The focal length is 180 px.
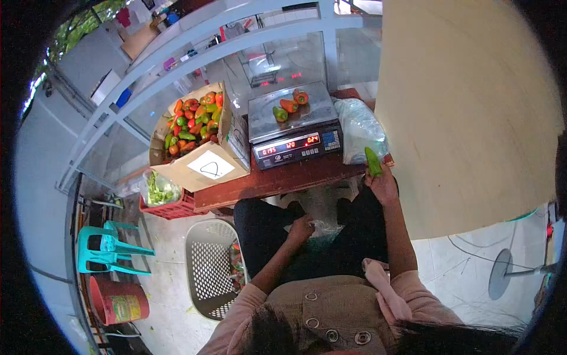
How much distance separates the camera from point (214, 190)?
723 mm

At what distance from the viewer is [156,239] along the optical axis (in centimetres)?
118.2

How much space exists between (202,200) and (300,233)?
18.48 inches

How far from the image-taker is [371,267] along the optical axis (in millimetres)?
345

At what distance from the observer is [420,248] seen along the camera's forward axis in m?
0.809

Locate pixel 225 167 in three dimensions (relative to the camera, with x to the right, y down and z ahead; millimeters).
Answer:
(-240, -23, 630)

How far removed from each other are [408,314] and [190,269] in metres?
0.829

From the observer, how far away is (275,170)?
70.5cm

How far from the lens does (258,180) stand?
703 mm

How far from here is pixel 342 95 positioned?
73.3 centimetres

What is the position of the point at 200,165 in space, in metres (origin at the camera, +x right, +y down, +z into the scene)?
(-0.304, -0.030, 0.551)

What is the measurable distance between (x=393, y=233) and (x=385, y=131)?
411 millimetres

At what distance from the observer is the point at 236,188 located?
0.695 meters

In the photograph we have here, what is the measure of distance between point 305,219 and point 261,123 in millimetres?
398

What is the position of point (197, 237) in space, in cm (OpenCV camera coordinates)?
(-44.8, 30.0, 74.7)

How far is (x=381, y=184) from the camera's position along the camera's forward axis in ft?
1.557

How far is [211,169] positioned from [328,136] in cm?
43.9

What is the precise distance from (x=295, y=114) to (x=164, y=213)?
1.125m
